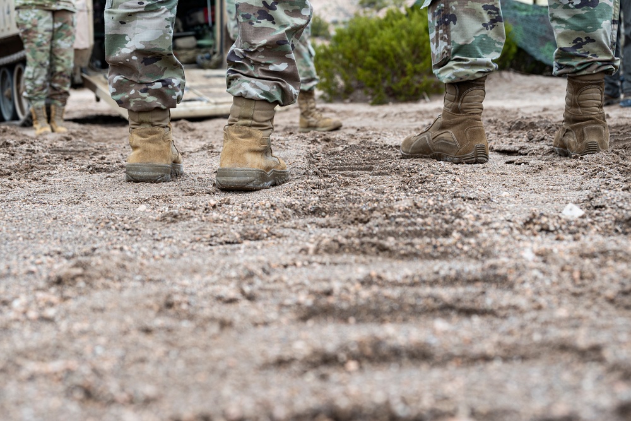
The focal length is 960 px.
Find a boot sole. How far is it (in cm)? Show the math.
Position in the image: (456, 159)
Edge pixels: (402, 156), (488, 156)
Apparent size = 488 - 402 = 86 px
Physical size ≈ 21.8 cm
Distance from the camera = focal length * physical size / apparent size = 960 * 21.8 / 86 = 243.3 cm
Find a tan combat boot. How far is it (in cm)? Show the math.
Position in the image: (249, 148)
Edge pixels: (249, 189), (250, 99)
Apparent size = sqrt((250 - 249)^2 + (189 - 99)^2) = 90 px
Physical size ≈ 21.2 cm
Distance from the camera = focal length * physical size / apparent size = 960 * 21.2 / 90 = 226.1 cm
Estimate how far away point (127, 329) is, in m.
1.763
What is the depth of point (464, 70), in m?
2.409
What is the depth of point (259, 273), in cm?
188.0
